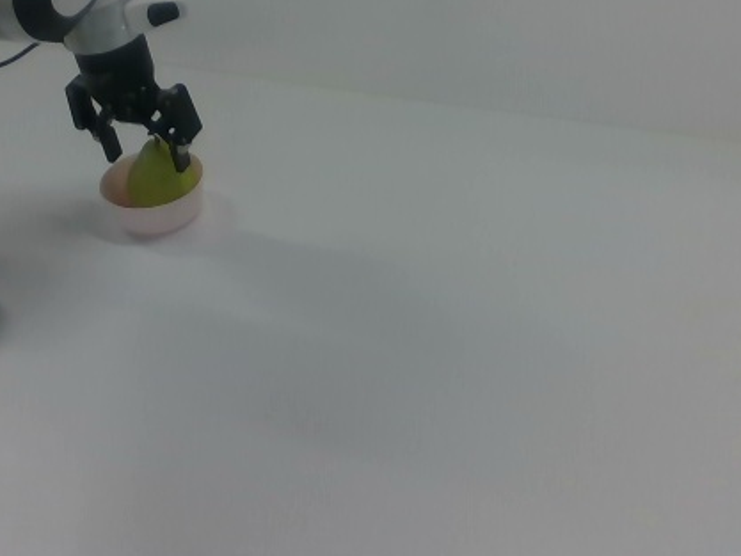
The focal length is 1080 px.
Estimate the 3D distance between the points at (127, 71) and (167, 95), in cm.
4.8
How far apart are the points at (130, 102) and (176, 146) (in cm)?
6.9
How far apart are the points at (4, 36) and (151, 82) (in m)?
0.191
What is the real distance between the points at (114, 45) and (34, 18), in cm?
13.1
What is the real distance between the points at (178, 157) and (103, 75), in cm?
12.9
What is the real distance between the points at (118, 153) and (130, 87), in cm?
13.8
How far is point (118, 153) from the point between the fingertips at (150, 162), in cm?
4.5
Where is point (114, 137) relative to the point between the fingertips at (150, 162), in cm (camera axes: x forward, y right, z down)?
1.2, -4.1, -2.8
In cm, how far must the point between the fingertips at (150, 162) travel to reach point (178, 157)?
5.3
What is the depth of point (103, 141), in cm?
119.1
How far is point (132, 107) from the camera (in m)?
1.124
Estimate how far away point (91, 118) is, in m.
1.194
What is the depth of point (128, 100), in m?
1.130
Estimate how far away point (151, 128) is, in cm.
113.2
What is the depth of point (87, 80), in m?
1.101
